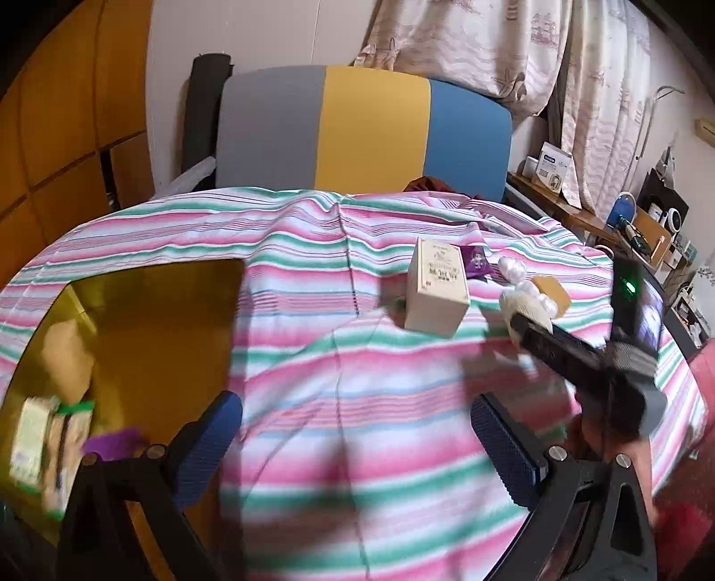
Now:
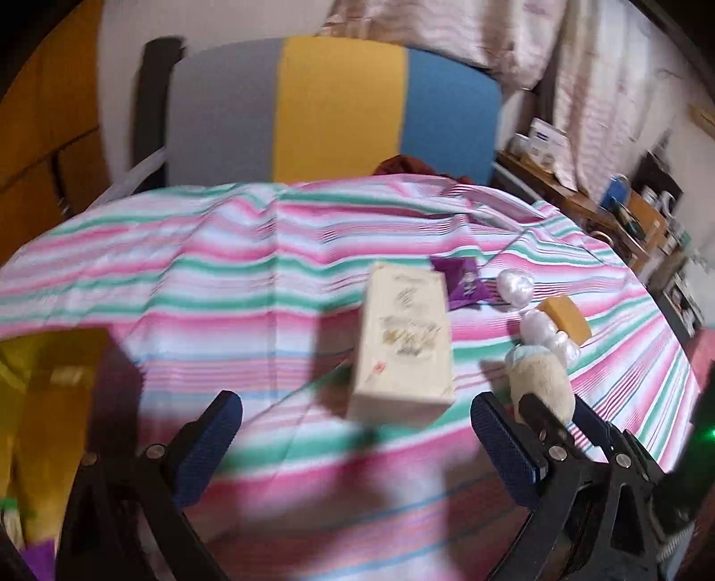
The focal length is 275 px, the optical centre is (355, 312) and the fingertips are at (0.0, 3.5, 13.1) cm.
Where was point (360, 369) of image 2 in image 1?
[418, 283]
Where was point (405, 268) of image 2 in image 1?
[438, 242]
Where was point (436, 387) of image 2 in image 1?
[459, 295]
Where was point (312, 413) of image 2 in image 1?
[385, 319]
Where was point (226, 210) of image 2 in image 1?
[302, 206]
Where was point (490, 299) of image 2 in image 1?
[493, 274]
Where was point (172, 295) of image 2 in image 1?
[274, 256]
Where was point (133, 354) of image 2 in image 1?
[243, 290]
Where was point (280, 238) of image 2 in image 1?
[347, 229]
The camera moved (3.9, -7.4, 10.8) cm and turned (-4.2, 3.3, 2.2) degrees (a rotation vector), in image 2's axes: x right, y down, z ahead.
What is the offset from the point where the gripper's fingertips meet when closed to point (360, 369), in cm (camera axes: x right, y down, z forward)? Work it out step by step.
Same point in image 1: (418, 283)
Lens distortion: small
Corrected for the turn = (418, 283) rotated by (4.2, -3.3, -2.2) degrees = (401, 261)
Shift in y = 261 - 369 = -108 px
Pixels from centre = 261 - 312 = -51 px
Depth = (focal length × move down - pixels from centre × move ahead) / shift = (275 × (-7.4) - (-51) × 10.8) / (-108) = (-2035 - (-550.8)) / (-108) = -1484.2 / (-108) = 13.7 cm
Right of the camera = (x - centre x) × depth / focal length = (360 - 355) × 13.7 / 275 = 0.2 cm
Down from the camera = (y - centre y) × depth / focal length = (369 - 312) × 13.7 / 275 = 2.8 cm
Offset = (right, down, depth) - fingertips = (0.2, 2.8, 13.7) - (0.0, 3.5, 13.1) = (0.2, -0.7, 0.6) cm
Between the fingers? maybe
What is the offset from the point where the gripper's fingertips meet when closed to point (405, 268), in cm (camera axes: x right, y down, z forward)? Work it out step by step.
Same point in image 1: (438, 242)
Lens distortion: too large to triangulate
Estimated depth ≈ 18.3 cm
Right of the camera = (x - centre x) × depth / focal length = (405 - 355) × 18.3 / 275 = 3.3 cm
Down from the camera = (y - centre y) × depth / focal length = (268 - 312) × 18.3 / 275 = -2.9 cm
Offset = (right, down, depth) - fingertips = (3.3, -2.9, 18.3) - (0.0, 3.5, 13.1) = (3.3, -6.4, 5.2) cm
Between the fingers? no
